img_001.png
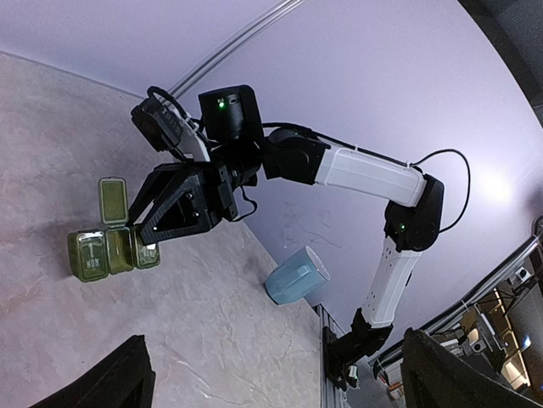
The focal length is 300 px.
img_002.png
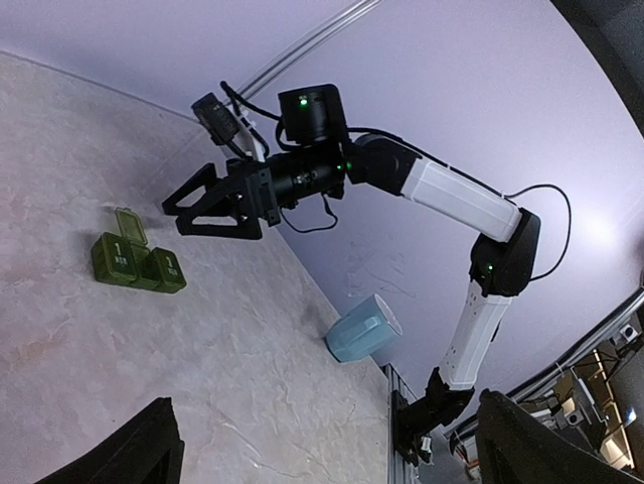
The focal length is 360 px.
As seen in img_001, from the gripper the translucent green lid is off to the left.
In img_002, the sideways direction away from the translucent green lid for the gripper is right.
